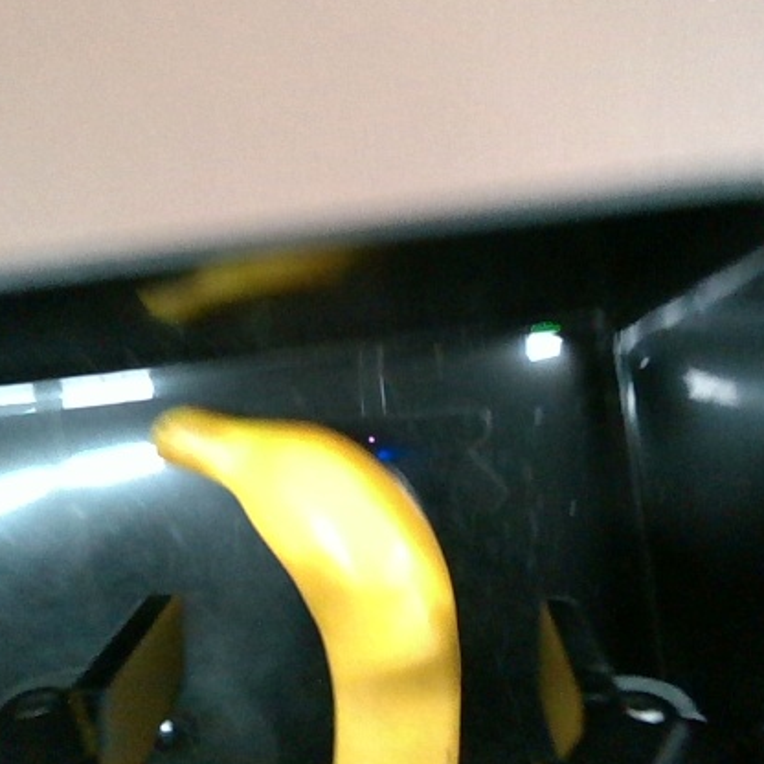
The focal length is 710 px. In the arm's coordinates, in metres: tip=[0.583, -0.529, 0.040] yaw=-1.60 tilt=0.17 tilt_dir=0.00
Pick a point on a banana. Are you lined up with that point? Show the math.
Banana: pixel (362, 572)
Where the gripper would land: (359, 646)
Offset right in the image ≈ 0.000 m
Offset up in the image ≈ 0.018 m
Image right, in the arm's axes = (cos(yaw), sin(yaw)) = (cos(-1.60), sin(-1.60)) = (-0.029, -1.000)
Image up, in the arm's axes = (-sin(yaw), cos(yaw)) = (1.000, -0.029)
Move = offset right × image right + offset up × image up = 0.000 × (-0.029, -1.000) + 0.018 × (1.000, -0.029) = (0.018, -0.001) m
Goal = tip + move = (0.583, -0.529) + (0.018, -0.001) = (0.601, -0.530) m
Length of the move = √(0.018² + (-0.001)²) = 0.018 m
Lined up (within 0.02 m)? 0.018 < 0.02, so yes
